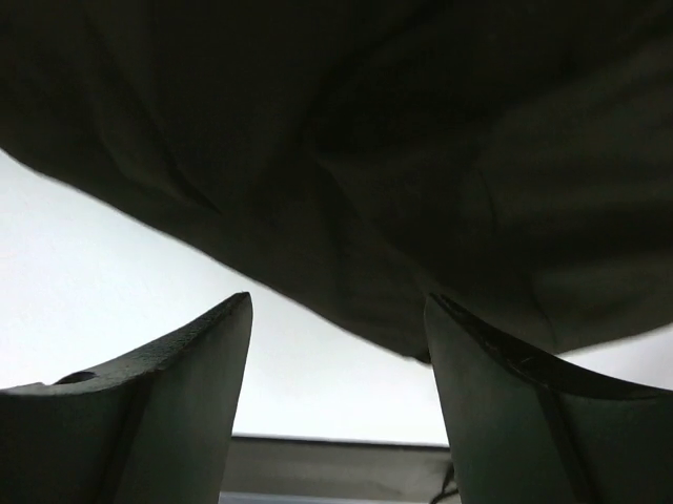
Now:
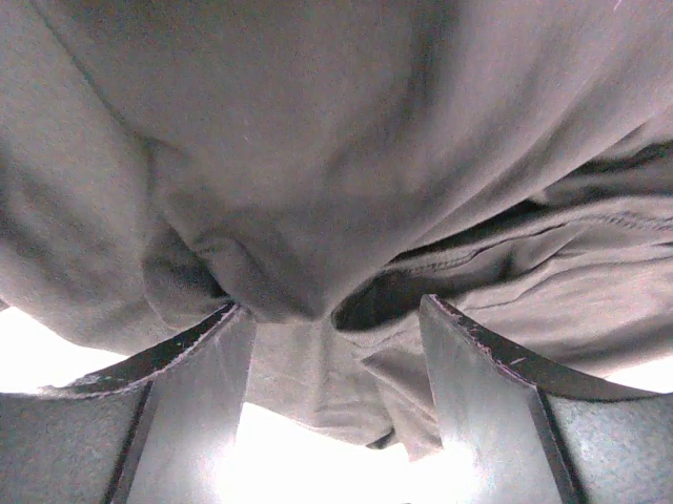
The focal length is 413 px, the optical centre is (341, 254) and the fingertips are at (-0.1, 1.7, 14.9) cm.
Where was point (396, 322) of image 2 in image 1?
[401, 153]
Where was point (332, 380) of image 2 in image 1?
[352, 258]
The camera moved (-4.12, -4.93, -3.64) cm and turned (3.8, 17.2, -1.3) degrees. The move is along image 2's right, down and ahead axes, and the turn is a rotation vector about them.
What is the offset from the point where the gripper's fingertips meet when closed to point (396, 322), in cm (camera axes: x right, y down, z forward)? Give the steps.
Match in image 1: (401, 153)
Lens distortion: small
Corrected for the turn = (401, 153) rotated by (-3.8, -17.2, 1.3) degrees = (278, 182)
Disparity in y = 182 - 322 = -140 px
Pixels from centre = 182 - 254 = -72 px
Depth = (focal length * move down - pixels from centre * move ahead) / disparity = (413 * (-4.93) - (-72) * (-3.64)) / (-140) = (-2036.09 - 262.08) / (-140) = -2298.17 / (-140) = 16.4 cm
Right of the camera = (x - centre x) * depth / focal length = (396 - 341) * 16.4 / 413 = 2.2 cm
Down from the camera = (y - centre y) * depth / focal length = (322 - 254) * 16.4 / 413 = 2.7 cm
Offset = (right, down, depth) - fingertips = (2.2, 2.7, 16.4) - (-0.1, 1.7, 14.9) = (2.3, 1.0, 1.5) cm
Would the fingertips close on that exact spot? maybe
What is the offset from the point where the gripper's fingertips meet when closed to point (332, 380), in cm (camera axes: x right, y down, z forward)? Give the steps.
Match in image 1: (352, 258)
Lens distortion: small
Corrected for the turn = (352, 258) rotated by (-3.8, -17.2, 1.3) degrees = (224, 285)
Disparity in x = 224 - 332 = -108 px
Pixels from centre = 224 - 341 = -117 px
Depth = (focal length * move right - pixels from centre * move ahead) / disparity = (413 * (-4.12) - (-117) * (-3.64)) / (-108) = (-1701.56 - 425.88) / (-108) = -2127.44 / (-108) = 19.7 cm
Right of the camera = (x - centre x) * depth / focal length = (332 - 341) * 19.7 / 413 = -0.4 cm
Down from the camera = (y - centre y) * depth / focal length = (380 - 254) * 19.7 / 413 = 6.0 cm
Offset = (right, down, depth) - fingertips = (-0.4, 6.0, 19.7) - (-0.1, 1.7, 14.9) = (-0.3, 4.3, 4.8) cm
Would the fingertips close on that exact spot? no
